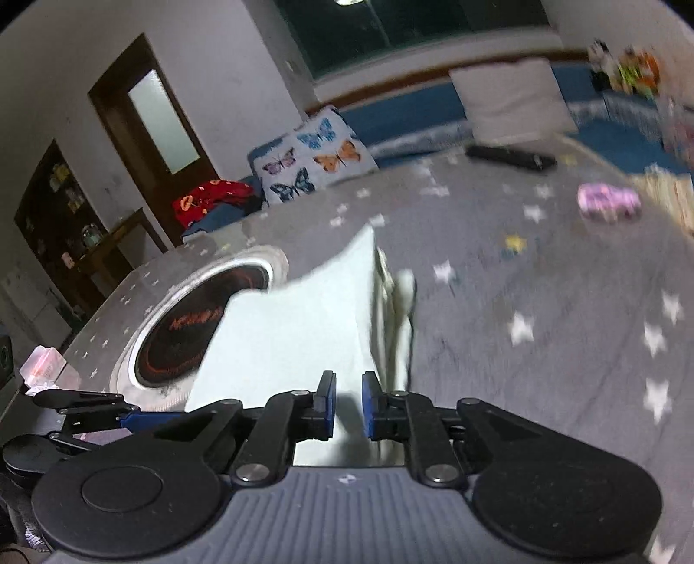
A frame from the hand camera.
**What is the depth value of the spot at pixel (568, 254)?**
23.2 cm.

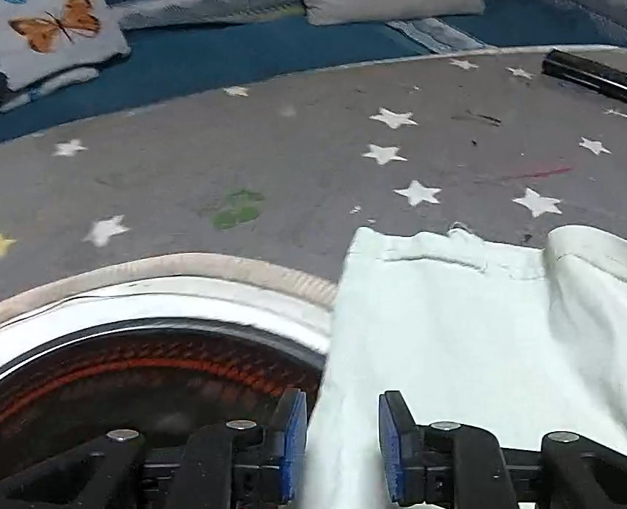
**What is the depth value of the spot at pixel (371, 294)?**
23.8 cm.

